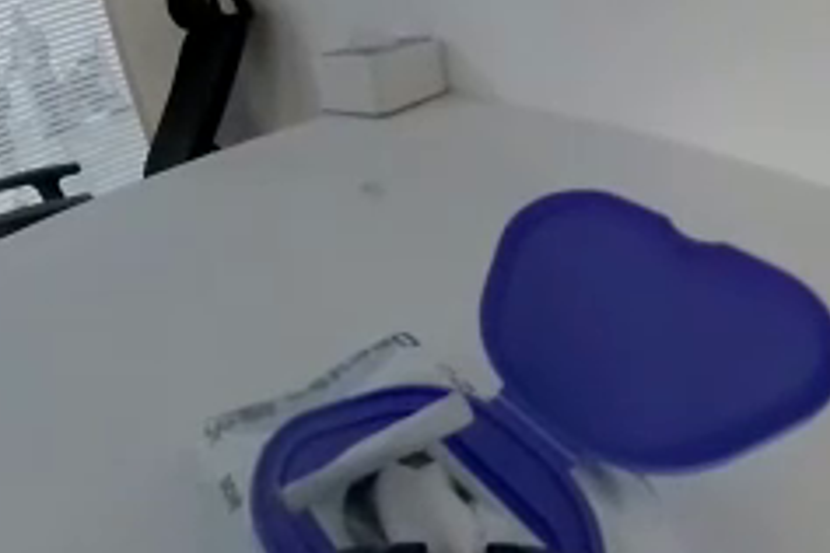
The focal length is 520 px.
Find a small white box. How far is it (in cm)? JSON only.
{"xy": [390, 78], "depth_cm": 56.1}
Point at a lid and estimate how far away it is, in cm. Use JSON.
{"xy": [663, 351], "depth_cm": 13.2}
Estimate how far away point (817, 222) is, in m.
0.30
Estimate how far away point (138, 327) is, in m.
0.27
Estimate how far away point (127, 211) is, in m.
0.43
